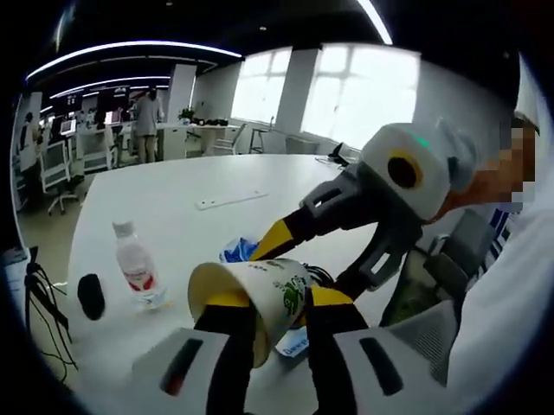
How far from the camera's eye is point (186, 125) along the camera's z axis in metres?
2.76

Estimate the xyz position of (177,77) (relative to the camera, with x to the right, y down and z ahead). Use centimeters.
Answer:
(-326.2, -408.3, 394.5)

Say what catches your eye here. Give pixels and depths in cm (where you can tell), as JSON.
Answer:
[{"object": "black computer mouse", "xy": [90, 295]}, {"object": "white table", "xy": [173, 207], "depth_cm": 51.1}, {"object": "small plastic water bottle", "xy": [138, 266]}]

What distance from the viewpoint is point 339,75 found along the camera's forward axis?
7.427 feet

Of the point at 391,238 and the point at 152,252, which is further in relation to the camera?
the point at 152,252

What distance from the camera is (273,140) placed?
5.810ft

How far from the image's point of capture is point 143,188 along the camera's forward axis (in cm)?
56.5

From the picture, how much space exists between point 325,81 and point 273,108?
4.384ft

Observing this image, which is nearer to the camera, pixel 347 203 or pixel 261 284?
pixel 261 284

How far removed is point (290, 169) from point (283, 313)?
3.588ft

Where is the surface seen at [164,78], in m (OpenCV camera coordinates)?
(-3.814, -4.215, 3.901)

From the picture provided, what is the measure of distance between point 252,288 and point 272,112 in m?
3.94

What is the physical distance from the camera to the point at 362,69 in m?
1.98

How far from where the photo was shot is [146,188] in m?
0.57

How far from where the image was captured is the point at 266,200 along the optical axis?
696 millimetres

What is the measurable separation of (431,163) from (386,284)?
1.421ft

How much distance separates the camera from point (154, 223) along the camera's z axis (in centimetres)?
42.4

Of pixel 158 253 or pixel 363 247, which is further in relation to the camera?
pixel 363 247
